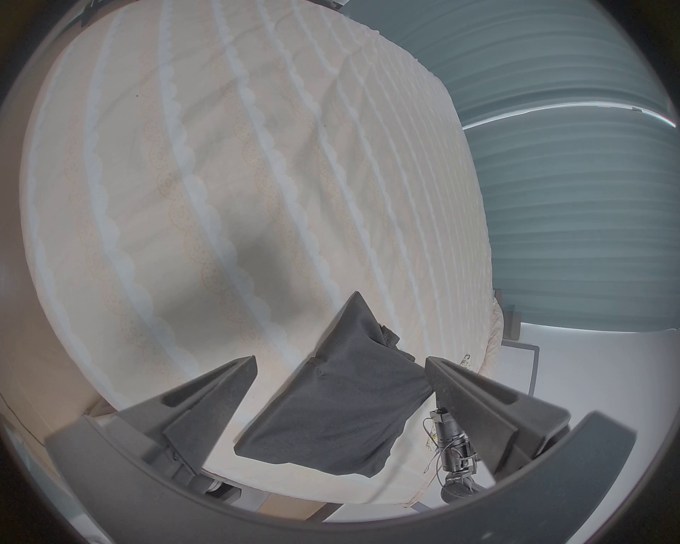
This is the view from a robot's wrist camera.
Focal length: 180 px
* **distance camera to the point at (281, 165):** 157 mm
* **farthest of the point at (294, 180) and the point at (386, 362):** the point at (386, 362)
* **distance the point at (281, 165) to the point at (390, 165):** 192 mm
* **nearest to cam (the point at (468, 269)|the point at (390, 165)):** the point at (390, 165)
